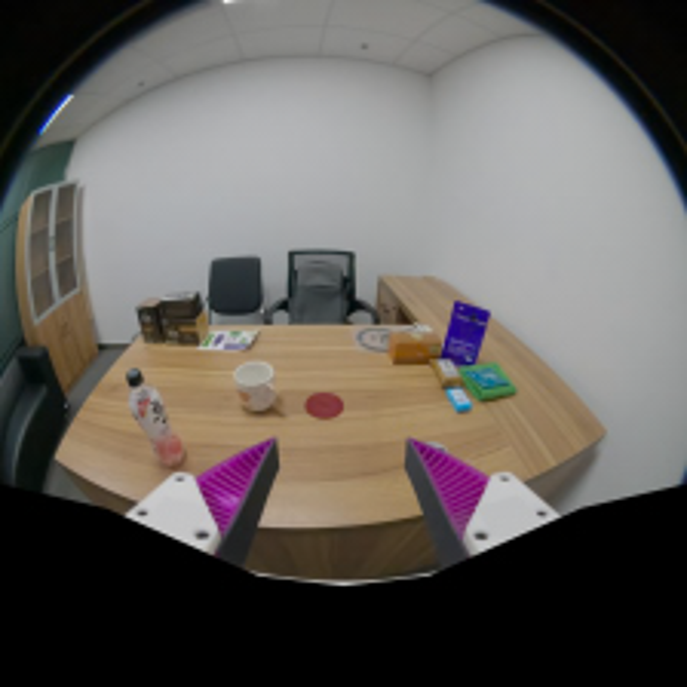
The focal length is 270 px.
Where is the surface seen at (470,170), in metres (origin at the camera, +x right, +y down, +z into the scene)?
(0.763, -1.038, 1.226)

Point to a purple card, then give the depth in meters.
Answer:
(467, 329), 0.766 meters

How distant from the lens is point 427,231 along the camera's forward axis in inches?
75.88

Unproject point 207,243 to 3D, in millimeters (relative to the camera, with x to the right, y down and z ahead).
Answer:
(-1034, -746, 1739)

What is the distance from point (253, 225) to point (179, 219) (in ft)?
2.031

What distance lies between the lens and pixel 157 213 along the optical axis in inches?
60.03

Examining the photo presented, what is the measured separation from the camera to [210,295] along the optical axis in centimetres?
166.1

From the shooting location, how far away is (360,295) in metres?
2.115

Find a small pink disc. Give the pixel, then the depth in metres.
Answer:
[329,403], 0.626 metres

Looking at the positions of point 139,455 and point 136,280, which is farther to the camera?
point 136,280

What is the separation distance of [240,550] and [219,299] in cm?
183.2

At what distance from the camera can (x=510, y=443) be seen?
1.667ft

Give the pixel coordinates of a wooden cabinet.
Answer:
(53, 265)

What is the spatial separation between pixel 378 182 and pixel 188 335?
1670mm

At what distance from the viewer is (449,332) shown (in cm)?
80.2

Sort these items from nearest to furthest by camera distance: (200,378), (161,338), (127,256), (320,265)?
(200,378) < (161,338) < (320,265) < (127,256)

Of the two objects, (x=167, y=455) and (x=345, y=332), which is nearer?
(x=167, y=455)

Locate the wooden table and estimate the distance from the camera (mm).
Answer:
(338, 437), 534 mm

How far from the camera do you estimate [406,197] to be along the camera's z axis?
5.869ft

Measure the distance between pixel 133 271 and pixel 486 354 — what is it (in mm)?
2537

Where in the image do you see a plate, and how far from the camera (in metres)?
(372,341), 0.909 metres

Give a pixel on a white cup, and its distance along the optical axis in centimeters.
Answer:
(259,387), 53.6 centimeters

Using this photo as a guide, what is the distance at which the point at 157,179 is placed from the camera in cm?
138.6
